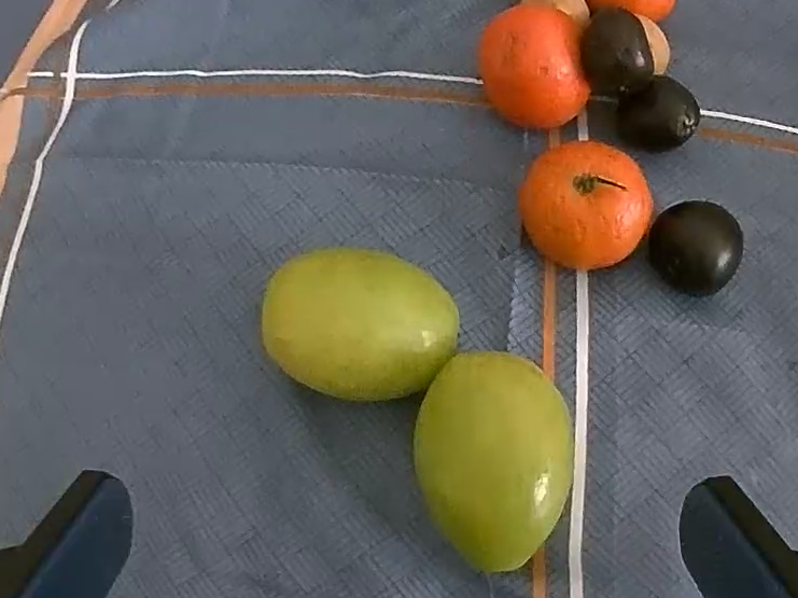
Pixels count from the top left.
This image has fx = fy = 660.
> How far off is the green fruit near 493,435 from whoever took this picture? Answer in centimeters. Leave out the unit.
14.6
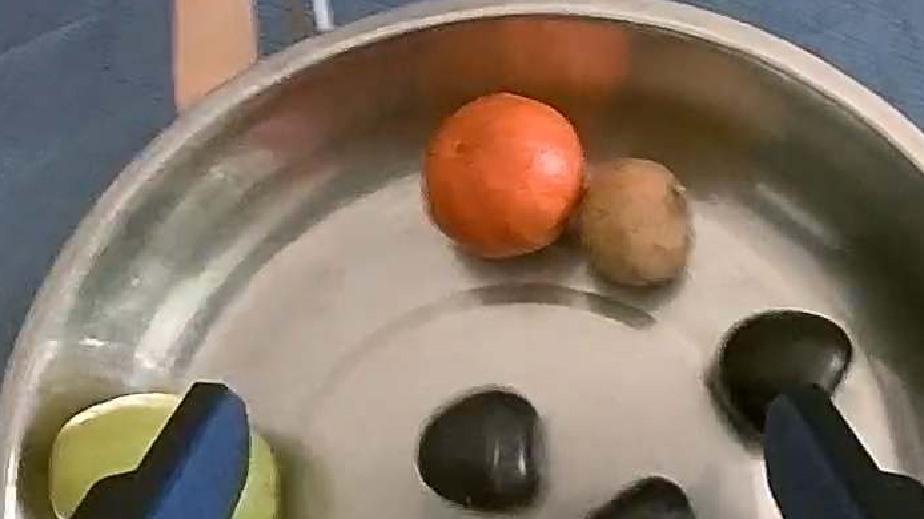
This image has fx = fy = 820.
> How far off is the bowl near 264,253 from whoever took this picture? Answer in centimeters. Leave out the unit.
19.5
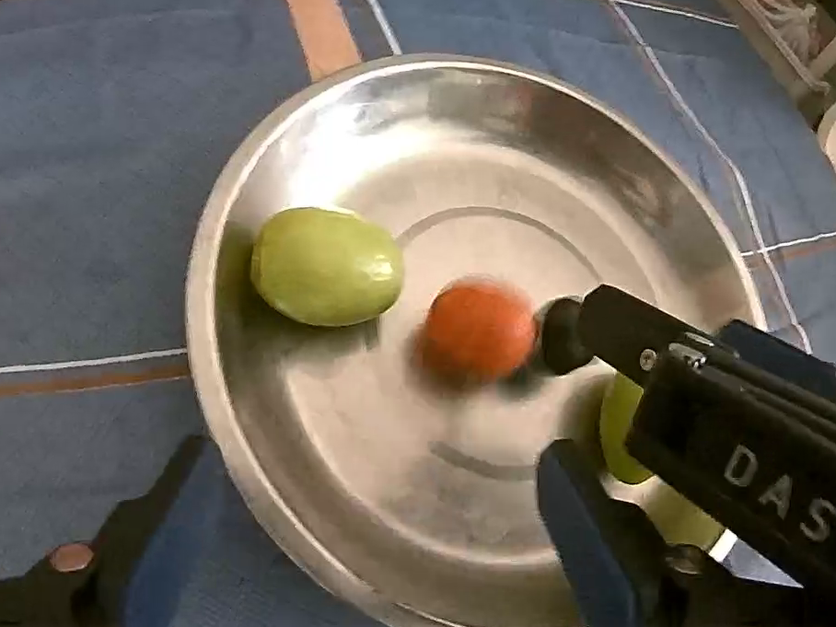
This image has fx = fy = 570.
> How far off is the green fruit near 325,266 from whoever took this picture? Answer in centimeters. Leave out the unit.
17.3
